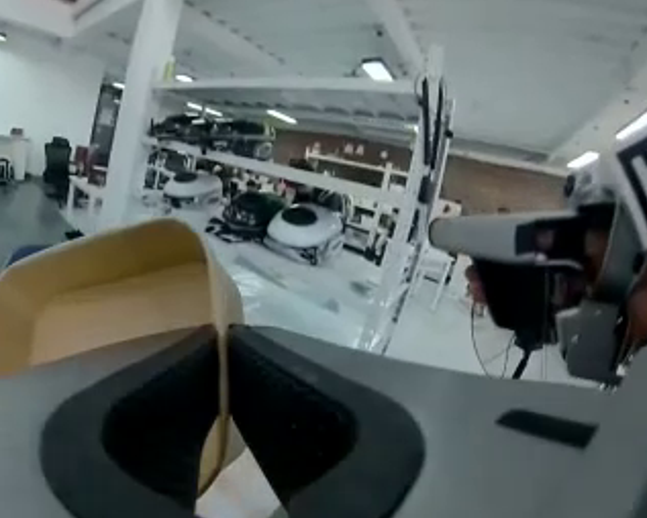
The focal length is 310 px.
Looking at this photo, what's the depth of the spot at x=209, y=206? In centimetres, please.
193.4

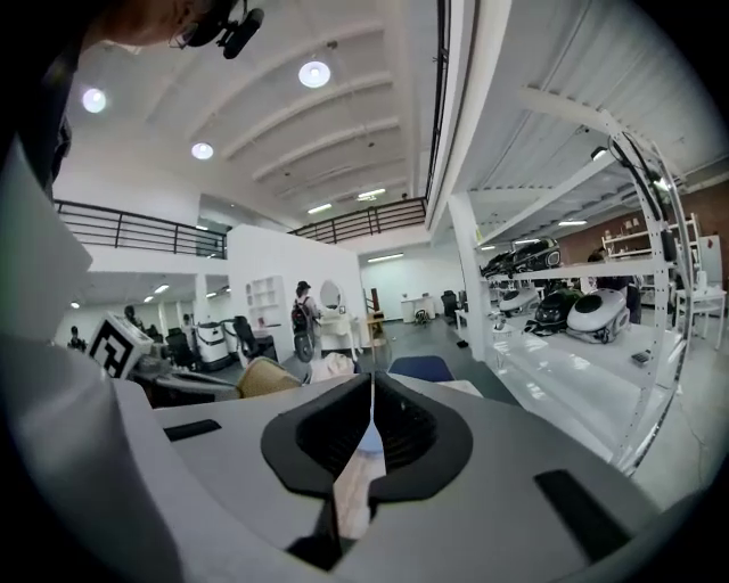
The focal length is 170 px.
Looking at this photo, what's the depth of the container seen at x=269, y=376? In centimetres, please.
20.6

